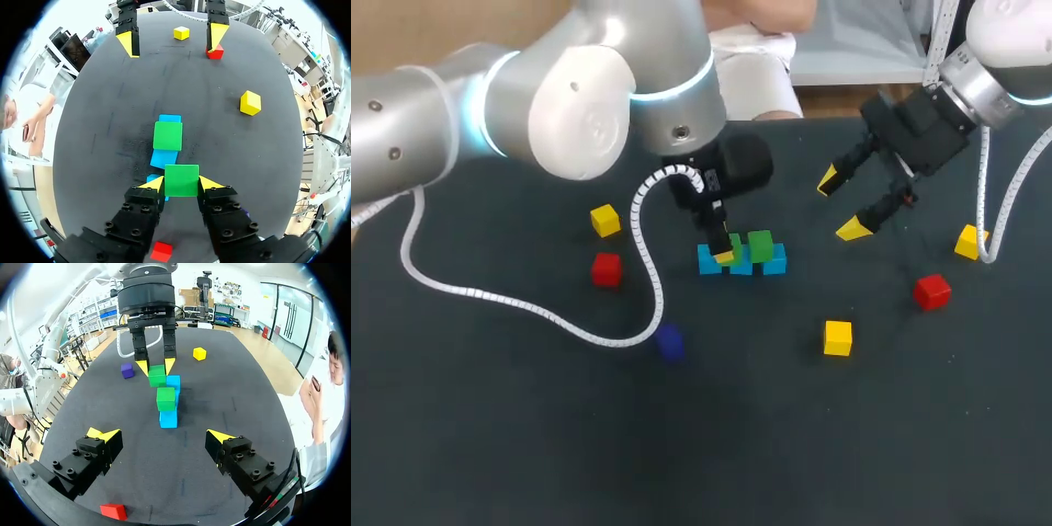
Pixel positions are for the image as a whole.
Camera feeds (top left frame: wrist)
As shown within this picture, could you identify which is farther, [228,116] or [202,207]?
[228,116]

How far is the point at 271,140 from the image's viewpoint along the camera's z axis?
0.588ft

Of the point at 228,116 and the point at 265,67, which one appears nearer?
the point at 228,116

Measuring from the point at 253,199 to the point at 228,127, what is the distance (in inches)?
5.76

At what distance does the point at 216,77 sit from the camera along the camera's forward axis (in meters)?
0.207

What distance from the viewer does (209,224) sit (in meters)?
0.053

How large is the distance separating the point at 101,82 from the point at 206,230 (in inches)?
14.93

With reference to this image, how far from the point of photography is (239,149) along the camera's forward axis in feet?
0.579

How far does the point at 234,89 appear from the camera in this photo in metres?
0.201

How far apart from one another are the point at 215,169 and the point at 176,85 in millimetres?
163

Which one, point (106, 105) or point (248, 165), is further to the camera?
point (106, 105)

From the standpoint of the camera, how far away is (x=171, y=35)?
0.244 meters

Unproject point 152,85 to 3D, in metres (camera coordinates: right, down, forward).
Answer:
(-0.055, -0.093, 0.202)

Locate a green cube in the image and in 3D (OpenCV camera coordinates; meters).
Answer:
[180,176], at (0.000, 0.038, 0.097)

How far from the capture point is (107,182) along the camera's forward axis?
0.532 ft

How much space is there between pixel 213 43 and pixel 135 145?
0.181 m

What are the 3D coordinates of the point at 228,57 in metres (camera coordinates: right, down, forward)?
(0.118, -0.189, 0.223)

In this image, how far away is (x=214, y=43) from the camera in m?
0.091
